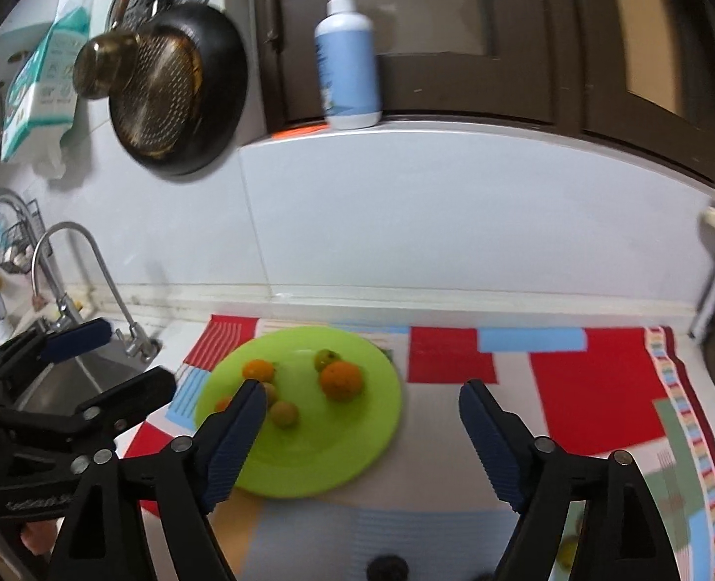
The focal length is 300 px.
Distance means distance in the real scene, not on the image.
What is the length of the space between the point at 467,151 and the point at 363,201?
0.12 m

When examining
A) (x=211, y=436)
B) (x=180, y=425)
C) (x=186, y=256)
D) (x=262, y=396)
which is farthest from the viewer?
(x=186, y=256)

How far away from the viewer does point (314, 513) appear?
201 mm

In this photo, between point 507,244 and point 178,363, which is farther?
point 178,363

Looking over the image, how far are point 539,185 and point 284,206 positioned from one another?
0.912ft

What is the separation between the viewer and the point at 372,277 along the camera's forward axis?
360 mm

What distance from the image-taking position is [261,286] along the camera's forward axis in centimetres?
39.9

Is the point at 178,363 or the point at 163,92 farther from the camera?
the point at 178,363

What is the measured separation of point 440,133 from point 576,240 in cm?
19.8

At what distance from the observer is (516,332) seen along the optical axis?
0.34m

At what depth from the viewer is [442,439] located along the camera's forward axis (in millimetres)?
251

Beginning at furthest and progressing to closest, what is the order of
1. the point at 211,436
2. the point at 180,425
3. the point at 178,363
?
the point at 178,363 > the point at 180,425 > the point at 211,436

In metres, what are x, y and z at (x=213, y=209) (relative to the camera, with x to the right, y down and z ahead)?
(-0.182, -0.102, 0.343)

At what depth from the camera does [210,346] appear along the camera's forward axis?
0.37 metres

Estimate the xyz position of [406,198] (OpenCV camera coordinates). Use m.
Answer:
(0.050, -0.095, 0.300)

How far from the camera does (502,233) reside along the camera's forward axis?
0.979 ft

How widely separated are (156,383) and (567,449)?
1.076 feet

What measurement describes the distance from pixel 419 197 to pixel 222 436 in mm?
280

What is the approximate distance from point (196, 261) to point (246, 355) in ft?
0.54

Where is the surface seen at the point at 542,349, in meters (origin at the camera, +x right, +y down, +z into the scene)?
(0.228, 0.071, 0.319)

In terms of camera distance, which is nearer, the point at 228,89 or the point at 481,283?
the point at 228,89

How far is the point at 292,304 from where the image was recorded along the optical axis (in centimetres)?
38.8

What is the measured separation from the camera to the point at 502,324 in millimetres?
341
